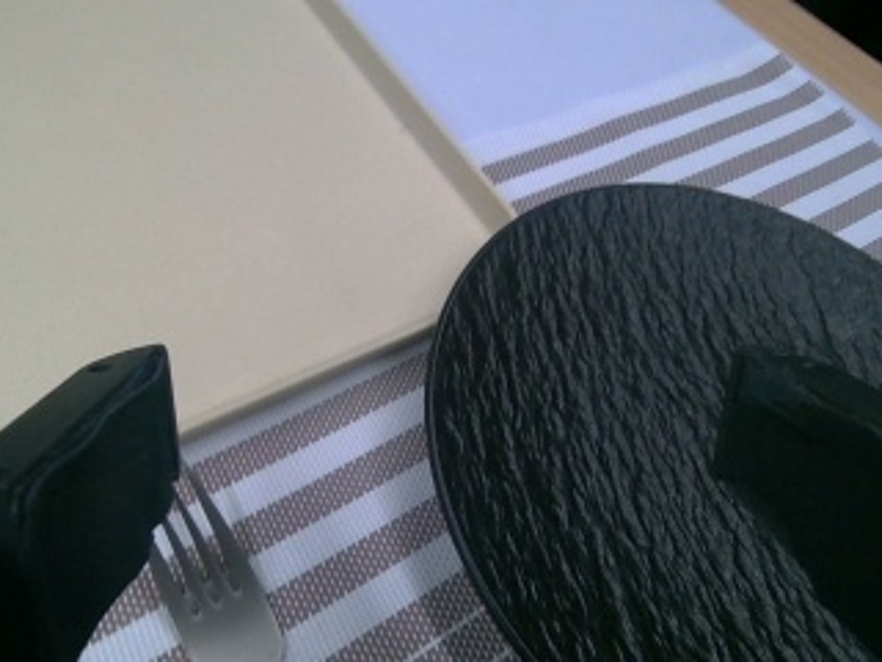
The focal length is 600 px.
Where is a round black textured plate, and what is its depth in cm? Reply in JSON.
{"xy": [640, 279], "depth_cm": 22.9}
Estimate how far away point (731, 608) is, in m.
0.172
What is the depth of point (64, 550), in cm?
6.5
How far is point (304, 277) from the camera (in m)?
0.225
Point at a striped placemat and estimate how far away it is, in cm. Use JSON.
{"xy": [312, 470], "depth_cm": 18.9}
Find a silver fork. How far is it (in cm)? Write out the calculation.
Location: (213, 599)
Endpoints: (161, 597), (246, 558)
Span in pixels = sqrt((246 - 161)^2 + (597 - 558)^2) = 94 px
Physical span ≈ 2.4 cm
Distance from the camera = focal length * physical span / span in pixels = 600 * 2.4 / 94 = 15.3 cm
